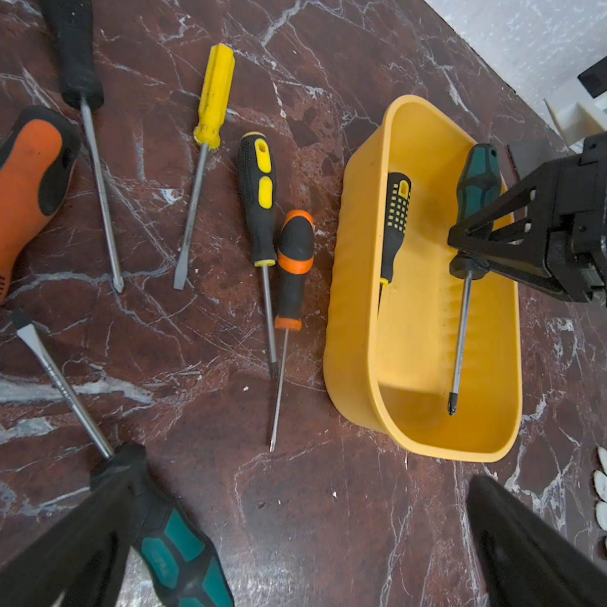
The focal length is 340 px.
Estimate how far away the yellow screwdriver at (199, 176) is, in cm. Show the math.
True span ~ 15.9 cm
Endpoints: (178, 289), (224, 45)
Apparent span = sqrt((224 - 178)**2 + (289 - 45)**2) = 248 px
Depth = focal length * true span / apparent span = 340 * 15.9 / 248 = 21.8 cm
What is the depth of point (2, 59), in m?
0.179
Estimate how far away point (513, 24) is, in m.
0.481
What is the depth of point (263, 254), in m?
0.226
